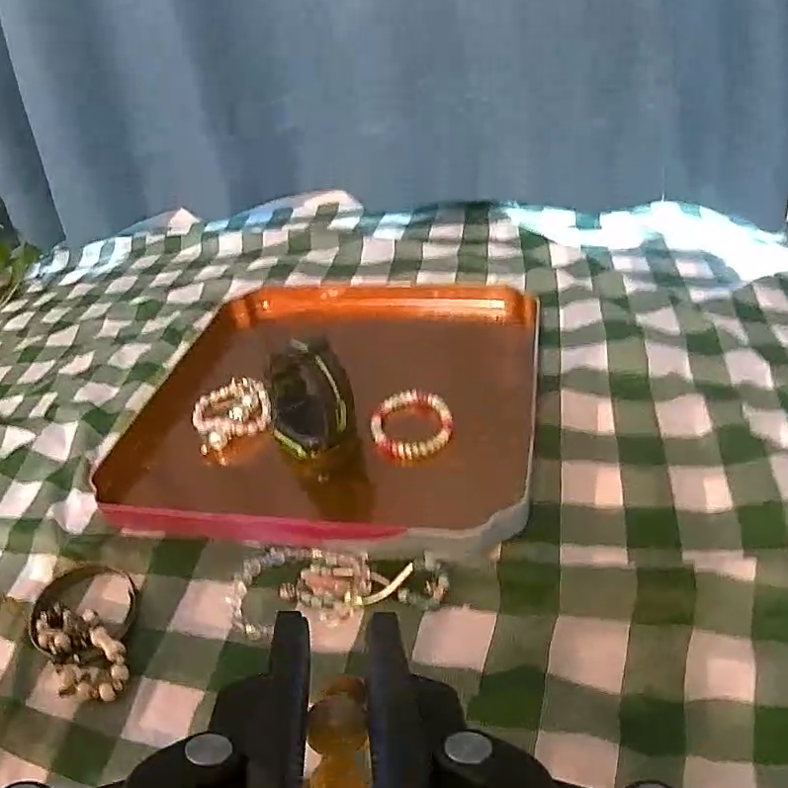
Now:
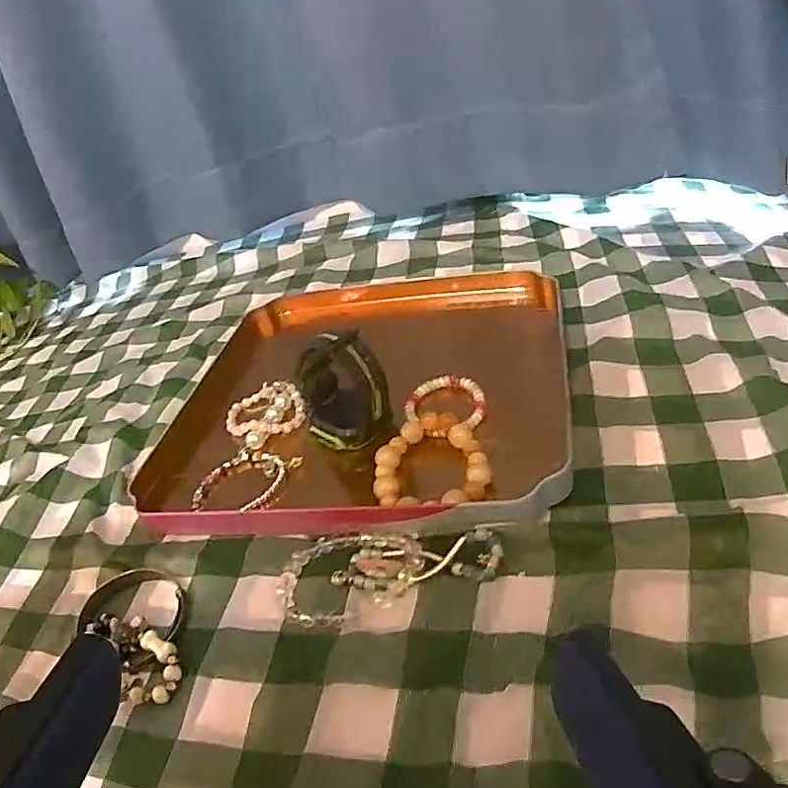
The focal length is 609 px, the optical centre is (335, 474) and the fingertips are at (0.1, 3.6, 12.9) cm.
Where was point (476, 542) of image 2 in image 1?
[423, 571]
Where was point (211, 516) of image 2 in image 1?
[167, 514]
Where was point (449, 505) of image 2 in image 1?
[401, 529]
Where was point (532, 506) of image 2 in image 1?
[483, 538]
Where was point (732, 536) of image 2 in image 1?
[679, 591]
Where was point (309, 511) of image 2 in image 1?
[265, 520]
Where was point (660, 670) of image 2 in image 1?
[592, 721]
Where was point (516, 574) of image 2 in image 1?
[460, 607]
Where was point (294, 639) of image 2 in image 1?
[238, 649]
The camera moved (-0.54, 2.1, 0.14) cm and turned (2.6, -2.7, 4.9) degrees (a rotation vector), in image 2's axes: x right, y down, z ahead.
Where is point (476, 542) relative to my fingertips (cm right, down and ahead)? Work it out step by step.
Same point in image 1: (423, 571)
Lens distortion: small
Without the rotation = (423, 571) rotated by (-2.6, 2.7, -4.9) degrees = (463, 591)
Disparity in y = 591 - 542 = 49 px
Pixels from centre = 591 - 474 = 117 px
Depth = (focal length · move down - pixels from centre · move ahead) / disparity = (609 · 2.1 - 117 · 0.14) / 49 = (1278.9 - 16.38) / 49 = 1262.52 / 49 = 25.8 cm
Right of the camera ≈ 6.1 cm
Down from the camera ≈ 3.0 cm
Offset = (right, down, depth) - fingertips = (6.1, 3.0, 25.8) - (0.1, 3.6, 12.9) = (6.0, -0.6, 12.9) cm
Would the fingertips close on that exact spot? no
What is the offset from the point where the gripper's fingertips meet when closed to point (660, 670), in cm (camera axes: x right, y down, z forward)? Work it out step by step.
Same point in image 1: (592, 721)
Lens distortion: significant, but it mostly cancels in the depth
Without the rotation = (592, 721) rotated by (-2.6, 2.7, -4.9) degrees = (654, 735)
Disparity in y = 735 - 670 = 65 px
Pixels from centre = 735 - 474 = 261 px
Depth = (focal length · move down - pixels from centre · move ahead) / disparity = (609 · 2.1 - 261 · 0.14) / 65 = (1278.9 - 36.54) / 65 = 1242.36 / 65 = 19.1 cm
Right of the camera ≈ 11.9 cm
Down from the camera ≈ 7.2 cm
Offset = (right, down, depth) - fingertips = (11.9, 7.2, 19.1) - (0.1, 3.6, 12.9) = (11.8, 3.6, 6.2) cm
Would the fingertips close on that exact spot? no
